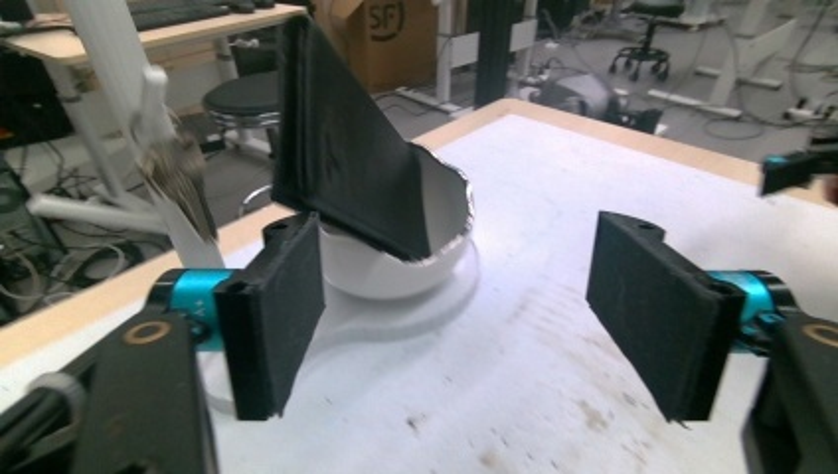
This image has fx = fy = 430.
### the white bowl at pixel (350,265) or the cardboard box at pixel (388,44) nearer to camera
The white bowl is nearer.

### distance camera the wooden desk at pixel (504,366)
30.5 centimeters, roughly.

